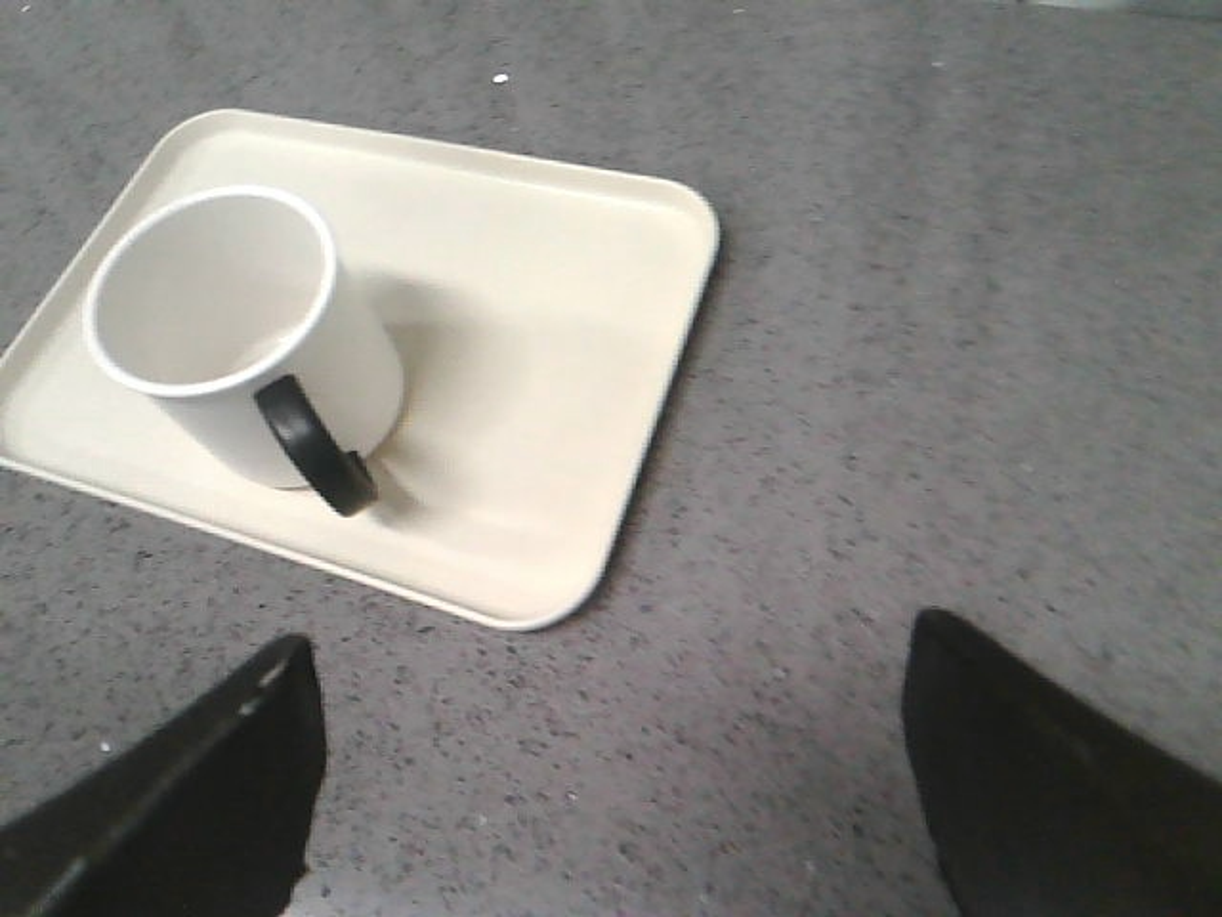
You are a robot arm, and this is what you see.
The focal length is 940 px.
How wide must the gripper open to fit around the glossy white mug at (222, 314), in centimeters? The glossy white mug at (222, 314): about 8.5 centimeters.
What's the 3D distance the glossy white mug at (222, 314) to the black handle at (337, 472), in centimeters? It's about 12.0 centimeters.
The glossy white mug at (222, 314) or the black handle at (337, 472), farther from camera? Farther: the glossy white mug
